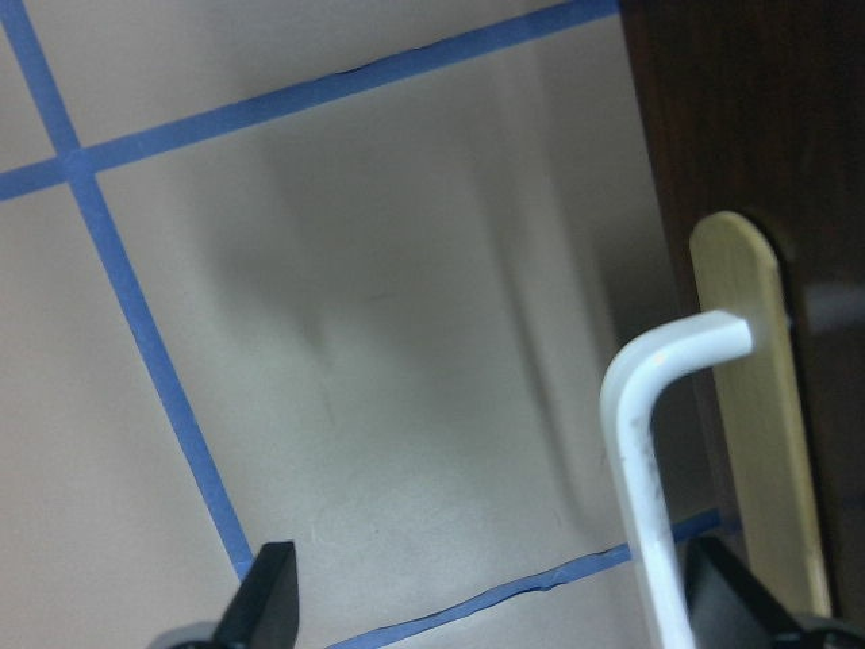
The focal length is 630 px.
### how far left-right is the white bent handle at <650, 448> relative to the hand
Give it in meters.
About 0.035 meters right, I think.

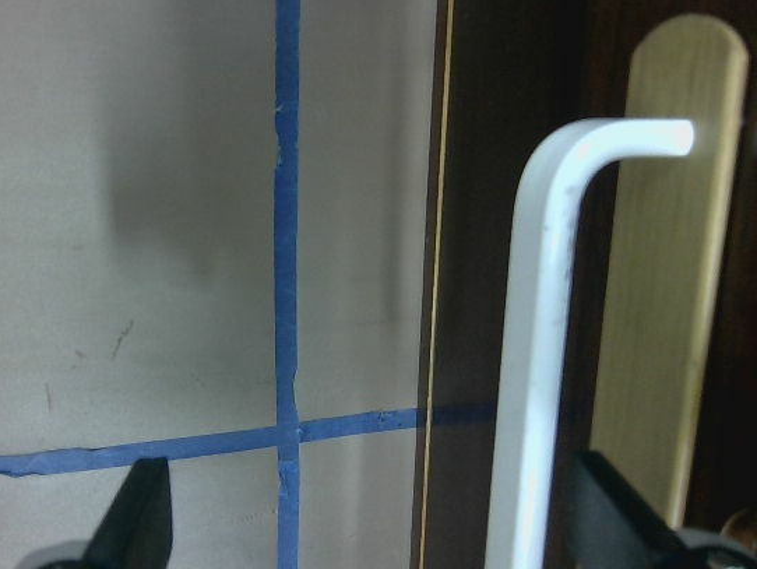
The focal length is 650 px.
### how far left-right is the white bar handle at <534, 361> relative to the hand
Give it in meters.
About 0.043 meters right, I think.

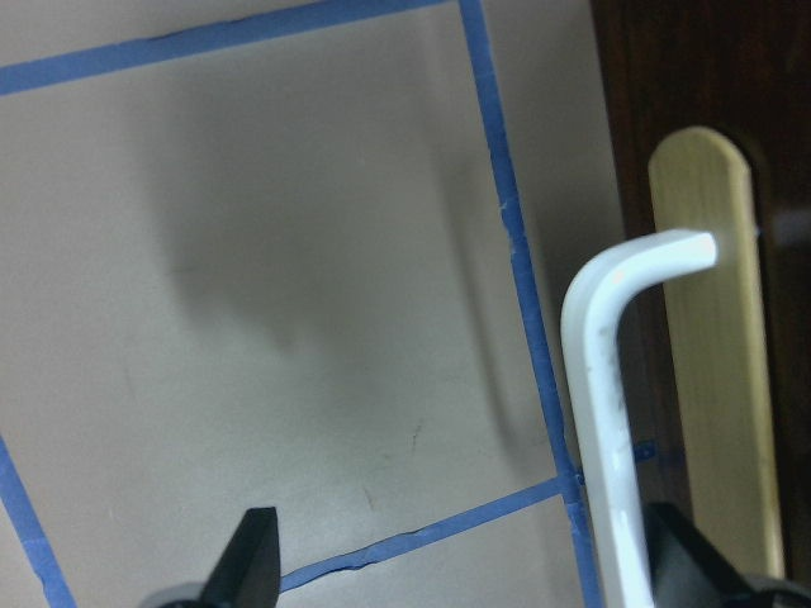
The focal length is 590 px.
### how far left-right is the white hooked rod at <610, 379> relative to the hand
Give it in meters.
About 0.048 meters right, I think.

